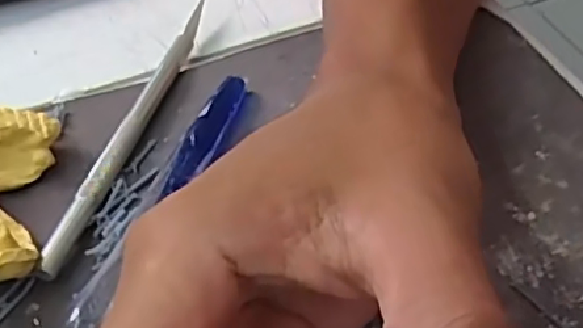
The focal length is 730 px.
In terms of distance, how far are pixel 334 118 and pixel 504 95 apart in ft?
0.380

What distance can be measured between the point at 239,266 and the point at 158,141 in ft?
0.393

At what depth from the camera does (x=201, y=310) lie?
14.5cm

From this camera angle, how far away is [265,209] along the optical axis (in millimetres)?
154

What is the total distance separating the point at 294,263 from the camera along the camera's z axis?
0.154m

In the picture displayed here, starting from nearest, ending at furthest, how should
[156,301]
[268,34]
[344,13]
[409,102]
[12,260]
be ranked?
[156,301], [409,102], [12,260], [344,13], [268,34]

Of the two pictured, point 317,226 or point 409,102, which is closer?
point 317,226

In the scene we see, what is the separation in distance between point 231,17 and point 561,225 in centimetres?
15.5

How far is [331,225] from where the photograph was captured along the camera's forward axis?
152 mm

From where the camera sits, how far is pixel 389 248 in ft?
0.463

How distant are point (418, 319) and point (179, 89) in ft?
0.565

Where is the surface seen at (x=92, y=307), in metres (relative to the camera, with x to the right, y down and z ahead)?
(-0.057, 0.041, 0.207)

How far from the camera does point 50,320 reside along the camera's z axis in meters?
0.216

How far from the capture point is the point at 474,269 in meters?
0.130

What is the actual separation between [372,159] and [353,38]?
65 mm

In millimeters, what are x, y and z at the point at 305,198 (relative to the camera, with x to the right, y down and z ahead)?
(3, 7, 155)

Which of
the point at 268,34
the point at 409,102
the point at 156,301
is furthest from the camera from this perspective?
the point at 268,34

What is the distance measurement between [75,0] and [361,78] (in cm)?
17.8

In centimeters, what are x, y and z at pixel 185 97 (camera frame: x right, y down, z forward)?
(-4.0, -2.5, 27.3)

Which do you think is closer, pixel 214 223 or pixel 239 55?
pixel 214 223

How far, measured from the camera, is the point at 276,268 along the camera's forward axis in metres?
0.153

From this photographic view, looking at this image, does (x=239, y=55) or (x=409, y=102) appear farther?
(x=239, y=55)

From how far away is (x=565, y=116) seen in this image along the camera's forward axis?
0.857ft
